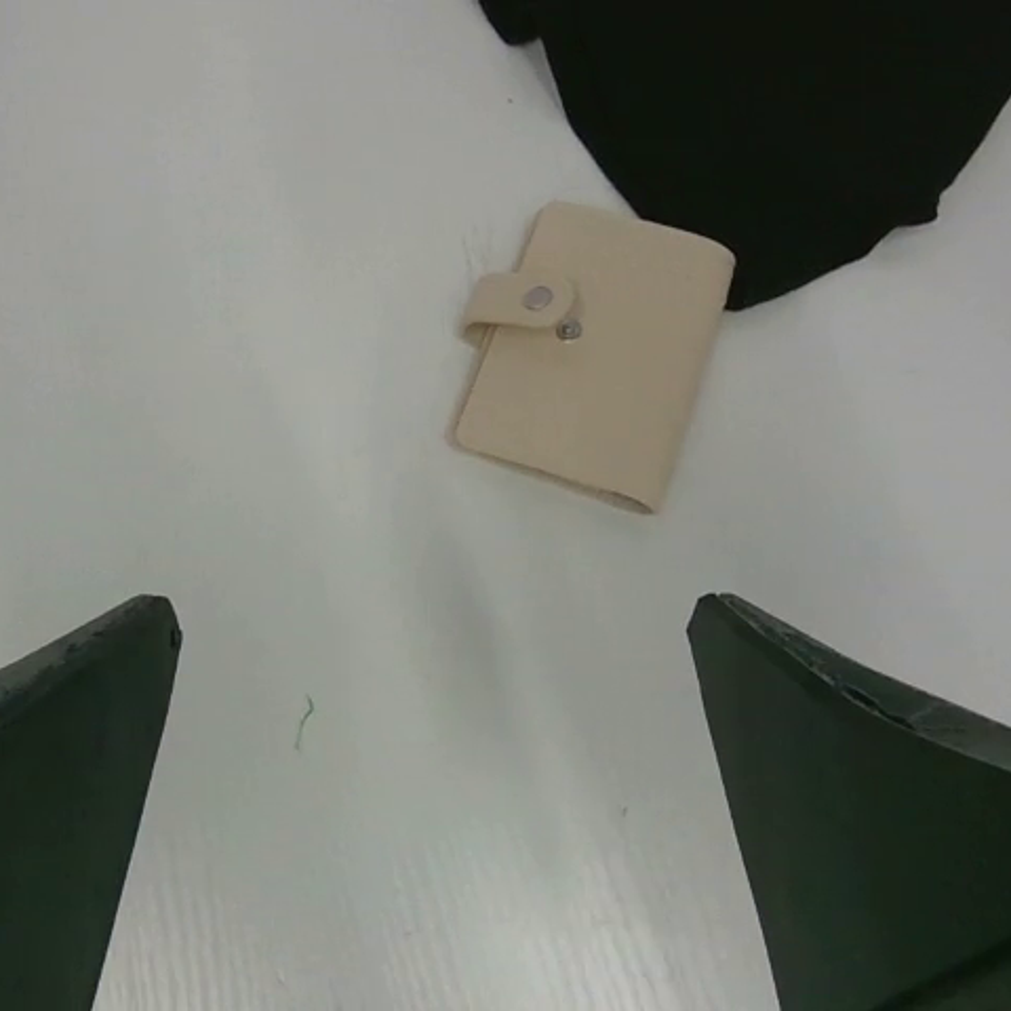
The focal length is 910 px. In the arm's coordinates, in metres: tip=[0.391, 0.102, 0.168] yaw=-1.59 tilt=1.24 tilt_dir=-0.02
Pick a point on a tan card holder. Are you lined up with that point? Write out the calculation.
Tan card holder: at (597, 321)
Where the gripper would land, going straight down: (434, 728)
Error right in the image ≈ 0.057 m
Error up in the image ≈ 0.139 m
Image right, in the arm's axes = (cos(yaw), sin(yaw)) = (cos(-1.59), sin(-1.59)) = (-0.019, -1.000)
Image up, in the arm's axes = (-sin(yaw), cos(yaw)) = (1.000, -0.019)
Move = error right · image right + error up · image up = 0.057 · (-0.019, -1.000) + 0.139 · (1.000, -0.019) = (0.138, -0.060) m
Target = tip + move = (0.391, 0.102) + (0.138, -0.060) = (0.529, 0.042) m
Distance to move = √(0.138² + (-0.060)²) = 0.150 m
Lined up (within 0.02 m)? 0.150 ≥ 0.02, so no
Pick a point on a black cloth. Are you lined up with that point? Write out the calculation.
Black cloth: at (782, 121)
Where the gripper would land, going straight down: (434, 728)
Error right in the image ≈ 0.137 m
Error up in the image ≈ 0.232 m
Image right, in the arm's axes = (cos(yaw), sin(yaw)) = (cos(-1.59), sin(-1.59)) = (-0.019, -1.000)
Image up, in the arm's axes = (-sin(yaw), cos(yaw)) = (1.000, -0.019)
Move = error right · image right + error up · image up = 0.137 · (-0.019, -1.000) + 0.232 · (1.000, -0.019) = (0.229, -0.141) m
Target = tip + move = (0.391, 0.102) + (0.229, -0.141) = (0.620, -0.039) m
Distance to move = √(0.229² + (-0.141)²) = 0.269 m
Lined up (within 0.02 m)? 0.269 ≥ 0.02, so no
